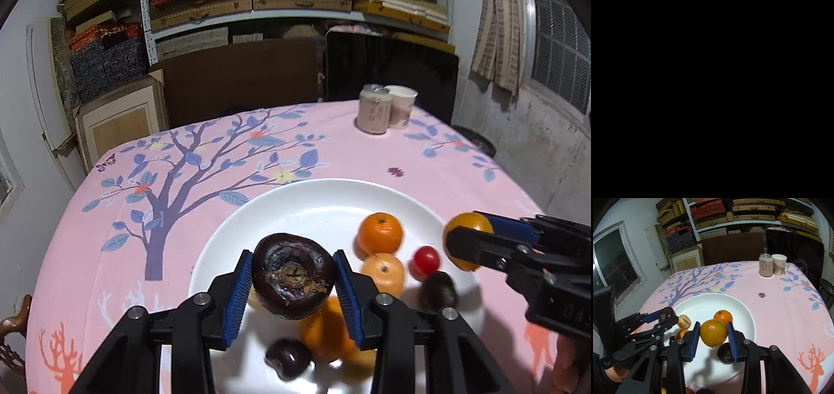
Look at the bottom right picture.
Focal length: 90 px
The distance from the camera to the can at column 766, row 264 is 31 centimeters.
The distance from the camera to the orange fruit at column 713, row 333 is 11 centimeters.
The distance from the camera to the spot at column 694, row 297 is 30 centimeters.
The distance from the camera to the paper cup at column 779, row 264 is 29 centimeters.
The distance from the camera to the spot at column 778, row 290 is 27 centimeters.
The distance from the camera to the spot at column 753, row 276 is 37 centimeters.
